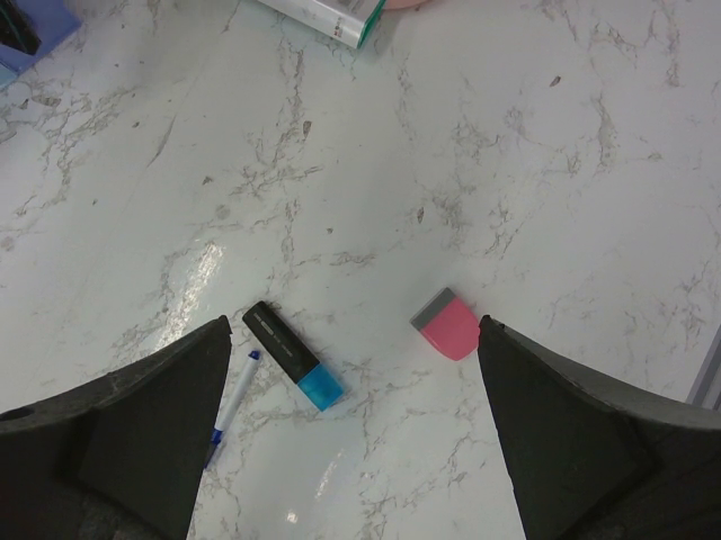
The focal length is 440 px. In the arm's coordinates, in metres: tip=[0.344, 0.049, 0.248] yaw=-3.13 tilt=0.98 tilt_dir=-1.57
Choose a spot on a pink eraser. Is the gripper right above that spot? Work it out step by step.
Pink eraser: pixel (446, 321)
Spot straight below the gripper: (354, 325)
Error right in the picture ≈ 0.076 m
Error up in the picture ≈ 0.002 m
Picture right, in the arm's axes = (cos(yaw), sin(yaw)) = (cos(-3.13), sin(-3.13)) = (-1.000, -0.012)
Picture up, in the arm's axes = (-sin(yaw), cos(yaw)) = (0.012, -1.000)
Move = error right * picture right + error up * picture up = 0.076 * (-1.000, -0.012) + 0.002 * (0.012, -1.000) = (-0.076, -0.003) m
Goal = tip + move = (0.344, 0.049) + (-0.076, -0.003) = (0.268, 0.046) m
Distance to move = sqrt((-0.076)^2 + (-0.003)^2) = 0.076 m
Lined up (within 0.02 m)? 0.076 >= 0.02, so no
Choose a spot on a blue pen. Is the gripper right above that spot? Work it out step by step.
Blue pen: pixel (254, 359)
Spot straight below the gripper: (354, 325)
Error right in the picture ≈ -0.085 m
Error up in the picture ≈ -0.028 m
Picture right, in the arm's axes = (cos(yaw), sin(yaw)) = (cos(-3.13), sin(-3.13)) = (-1.000, -0.012)
Picture up, in the arm's axes = (-sin(yaw), cos(yaw)) = (0.012, -1.000)
Move = error right * picture right + error up * picture up = -0.085 * (-1.000, -0.012) + (-0.028) * (0.012, -1.000) = (0.085, 0.029) m
Goal = tip + move = (0.344, 0.049) + (0.085, 0.029) = (0.429, 0.078) m
Distance to move = sqrt(0.085^2 + 0.029^2) = 0.090 m
Lined up (within 0.02 m)? 0.090 >= 0.02, so no
